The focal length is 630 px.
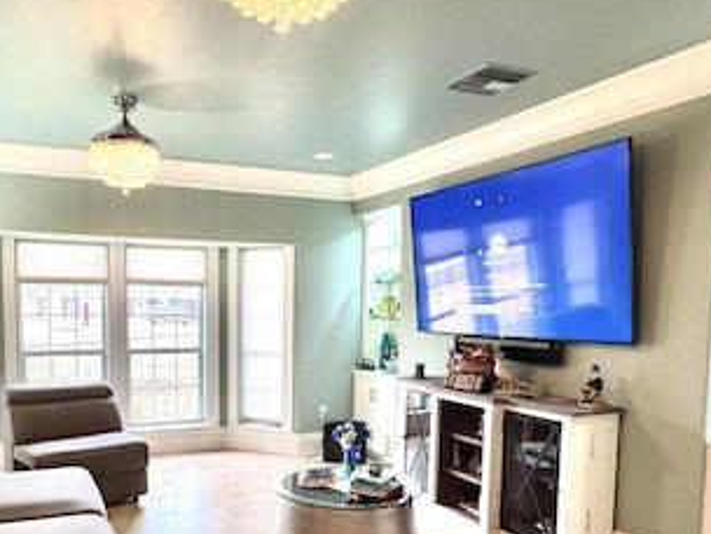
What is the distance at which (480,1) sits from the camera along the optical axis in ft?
8.91

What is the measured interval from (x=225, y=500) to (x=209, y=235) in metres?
2.35

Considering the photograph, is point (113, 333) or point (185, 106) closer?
point (185, 106)

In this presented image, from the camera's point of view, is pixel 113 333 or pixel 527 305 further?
pixel 113 333

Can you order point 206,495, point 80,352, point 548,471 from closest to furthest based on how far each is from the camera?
point 548,471 → point 206,495 → point 80,352

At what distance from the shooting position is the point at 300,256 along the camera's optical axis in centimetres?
599

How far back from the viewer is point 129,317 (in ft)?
18.7

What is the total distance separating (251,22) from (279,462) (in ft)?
13.2

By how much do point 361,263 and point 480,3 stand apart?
380 cm

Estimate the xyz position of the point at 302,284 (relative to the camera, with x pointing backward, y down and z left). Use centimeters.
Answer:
(-599, 20, 54)

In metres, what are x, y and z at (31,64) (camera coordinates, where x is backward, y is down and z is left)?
(-3.09, -0.99, 1.63)

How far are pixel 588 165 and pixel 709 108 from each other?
569 millimetres

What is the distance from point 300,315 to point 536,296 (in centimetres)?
249

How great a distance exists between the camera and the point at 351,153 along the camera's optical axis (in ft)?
17.1

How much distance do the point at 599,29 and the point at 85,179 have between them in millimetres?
3801

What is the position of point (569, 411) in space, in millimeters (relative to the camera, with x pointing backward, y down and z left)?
(-3537, 804, -1124)

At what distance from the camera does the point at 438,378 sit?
16.0 ft

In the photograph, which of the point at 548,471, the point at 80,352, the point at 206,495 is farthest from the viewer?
the point at 80,352

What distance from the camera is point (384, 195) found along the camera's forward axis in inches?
231

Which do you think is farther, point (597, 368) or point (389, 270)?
point (389, 270)

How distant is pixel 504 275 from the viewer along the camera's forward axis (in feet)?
14.1

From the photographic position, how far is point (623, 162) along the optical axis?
3603 mm

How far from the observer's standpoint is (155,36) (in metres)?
2.85
